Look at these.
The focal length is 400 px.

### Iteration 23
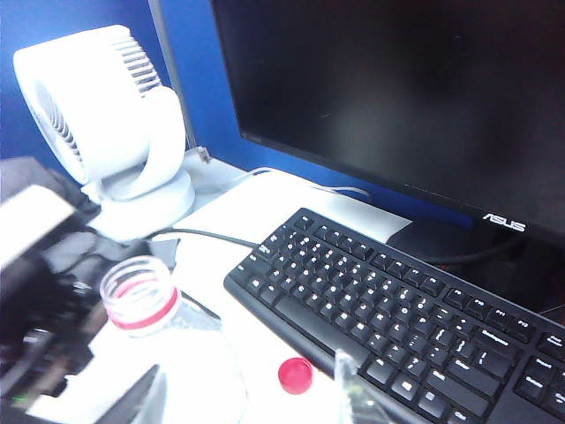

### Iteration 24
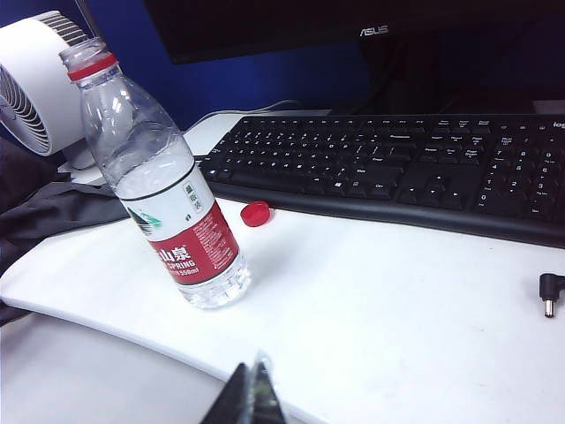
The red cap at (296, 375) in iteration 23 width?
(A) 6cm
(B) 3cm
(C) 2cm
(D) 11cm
(B) 3cm
